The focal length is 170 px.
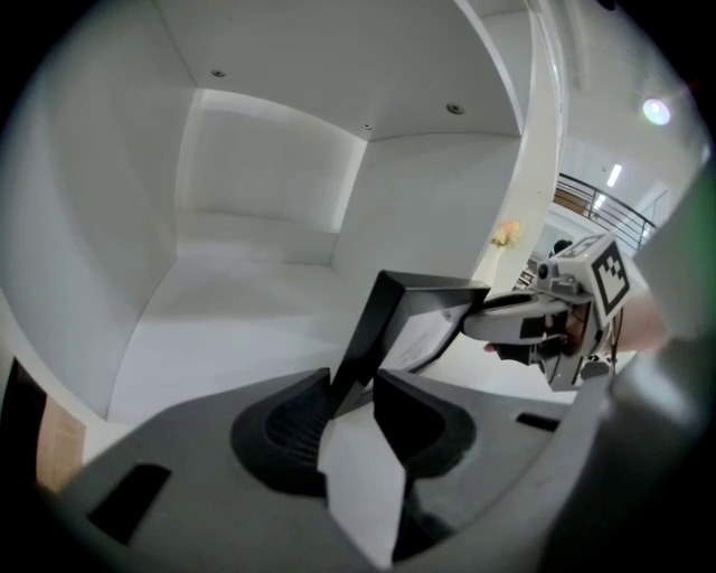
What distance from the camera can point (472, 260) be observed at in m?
0.128

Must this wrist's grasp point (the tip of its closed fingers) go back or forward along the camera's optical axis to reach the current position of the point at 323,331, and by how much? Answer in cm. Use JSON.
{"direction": "forward", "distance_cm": 5.9}

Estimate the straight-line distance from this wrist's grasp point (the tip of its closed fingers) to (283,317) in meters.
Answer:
0.104

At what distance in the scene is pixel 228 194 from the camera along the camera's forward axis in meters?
0.192

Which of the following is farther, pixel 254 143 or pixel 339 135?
pixel 339 135

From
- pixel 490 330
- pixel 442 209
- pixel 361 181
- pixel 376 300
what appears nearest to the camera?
pixel 376 300

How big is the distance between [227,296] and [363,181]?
0.244m

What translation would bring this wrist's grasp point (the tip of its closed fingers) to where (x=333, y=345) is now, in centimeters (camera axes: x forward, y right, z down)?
(4.9, -3.1, 0.5)

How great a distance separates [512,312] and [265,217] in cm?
33.5

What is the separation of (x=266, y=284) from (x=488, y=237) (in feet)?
0.800

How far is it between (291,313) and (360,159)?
284 mm

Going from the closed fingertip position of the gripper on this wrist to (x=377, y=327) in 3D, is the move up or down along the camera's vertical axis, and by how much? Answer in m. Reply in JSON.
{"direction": "up", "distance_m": 0.036}

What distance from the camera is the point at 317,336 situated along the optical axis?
0.528 ft

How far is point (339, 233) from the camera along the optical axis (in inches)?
11.70

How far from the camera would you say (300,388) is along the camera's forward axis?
0.237ft

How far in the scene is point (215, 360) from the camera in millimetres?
97

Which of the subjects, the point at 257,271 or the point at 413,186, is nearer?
the point at 413,186

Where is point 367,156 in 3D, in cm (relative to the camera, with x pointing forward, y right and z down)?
(22.8, 1.5, -20.5)

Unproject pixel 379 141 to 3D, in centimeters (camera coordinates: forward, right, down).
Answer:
(20.5, 3.3, -21.4)

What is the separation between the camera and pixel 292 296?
0.201m

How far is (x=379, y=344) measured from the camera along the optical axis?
7.2 cm

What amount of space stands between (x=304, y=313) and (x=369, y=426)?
12.7 centimetres

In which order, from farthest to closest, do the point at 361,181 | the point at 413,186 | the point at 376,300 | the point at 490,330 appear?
1. the point at 361,181
2. the point at 413,186
3. the point at 490,330
4. the point at 376,300

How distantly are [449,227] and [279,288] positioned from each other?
0.206 m

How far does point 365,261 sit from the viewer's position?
241 mm

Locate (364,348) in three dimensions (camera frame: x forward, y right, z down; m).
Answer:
(0.075, 0.003, 0.029)

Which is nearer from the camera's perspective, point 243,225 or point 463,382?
point 463,382
